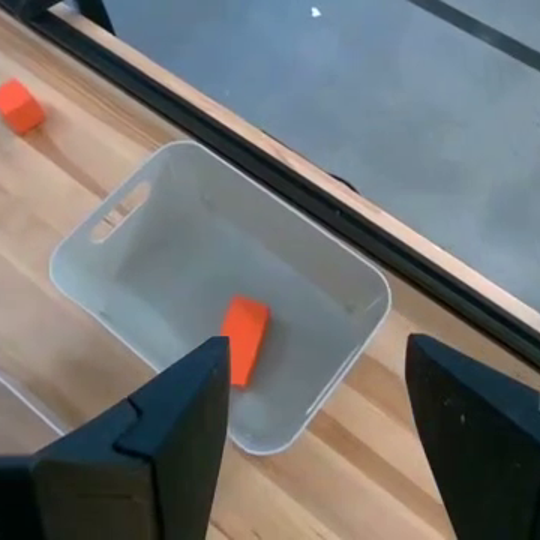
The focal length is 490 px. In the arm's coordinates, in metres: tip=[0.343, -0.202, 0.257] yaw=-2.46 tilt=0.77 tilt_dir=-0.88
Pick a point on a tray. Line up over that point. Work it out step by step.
Tray: pixel (111, 233)
Where the gripper would land: (297, 441)
Offset right in the picture ≈ -0.136 m
Offset up in the picture ≈ 0.141 m
Picture right, in the arm's axes = (cos(yaw), sin(yaw)) = (cos(-2.46), sin(-2.46)) = (-0.777, -0.630)
Picture up, in the arm's axes = (-sin(yaw), cos(yaw)) = (0.630, -0.777)
Move = offset right · picture right + offset up · picture up = -0.136 · (-0.777, -0.630) + 0.141 · (0.630, -0.777) = (0.195, -0.024) m
Goal = tip + move = (0.343, -0.202) + (0.195, -0.024) = (0.538, -0.226) m
Length of the move = √(0.195² + (-0.024)²) = 0.196 m
Lined up already (within 0.02 m)? 0.196 ≥ 0.02, so no
